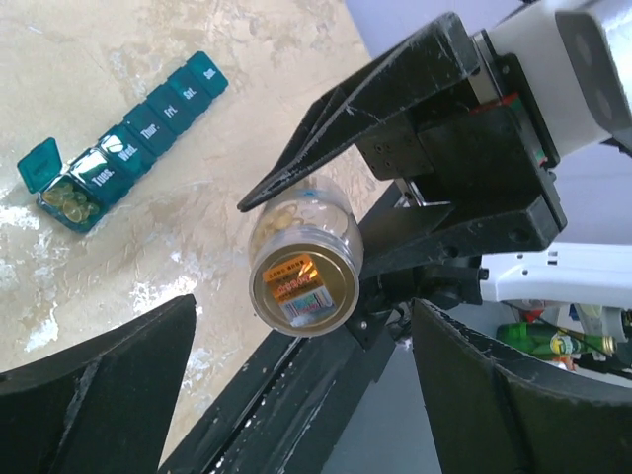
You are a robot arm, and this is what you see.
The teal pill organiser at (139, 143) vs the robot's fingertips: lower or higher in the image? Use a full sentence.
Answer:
In the image, the teal pill organiser at (139, 143) appears higher than the robot's fingertips.
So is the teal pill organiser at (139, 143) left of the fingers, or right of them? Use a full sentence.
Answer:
The teal pill organiser at (139, 143) lies to the gripper's left.
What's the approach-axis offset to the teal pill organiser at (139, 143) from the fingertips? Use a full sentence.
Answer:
For the fingertips to be even with the teal pill organiser at (139, 143), the arm must advance 0.183 m.
